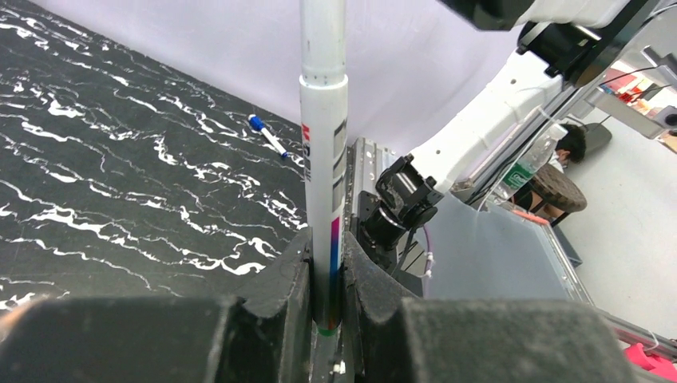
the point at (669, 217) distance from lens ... 1.935 m
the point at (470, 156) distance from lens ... 0.445 m
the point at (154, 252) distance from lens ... 0.385 m
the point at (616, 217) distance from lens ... 2.184 m
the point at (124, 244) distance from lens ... 0.375 m
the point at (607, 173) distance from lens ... 2.359 m
